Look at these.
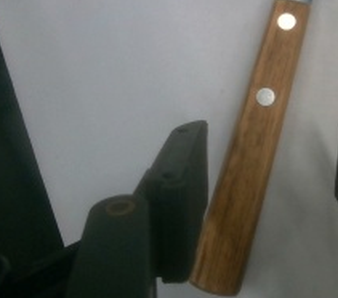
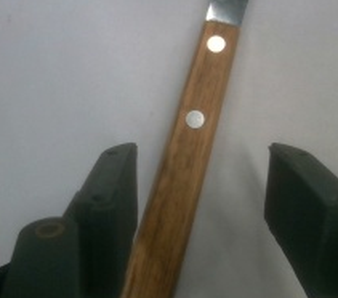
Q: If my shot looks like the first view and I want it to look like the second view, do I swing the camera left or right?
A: right
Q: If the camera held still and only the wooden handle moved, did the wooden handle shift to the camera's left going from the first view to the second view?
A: yes
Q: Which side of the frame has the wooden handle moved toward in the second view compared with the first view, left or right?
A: left
